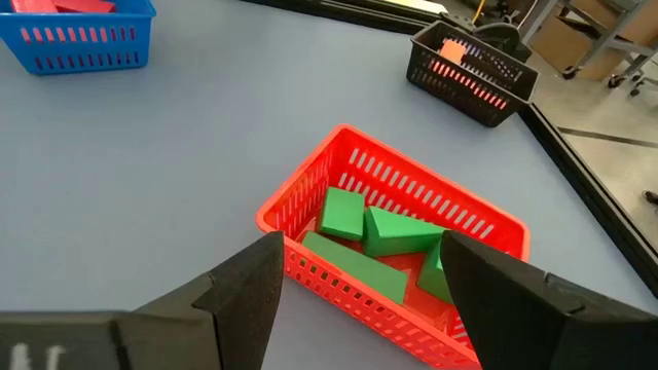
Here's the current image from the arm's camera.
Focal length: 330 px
[request] Give the distance from the end effector fingertips to the block at [380, 276]. A rough figure will do.
[reply] 12 cm
[request] Looking at this frame, how far are the fingertips from the red basket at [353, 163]? A rough figure will do.
[reply] 15 cm
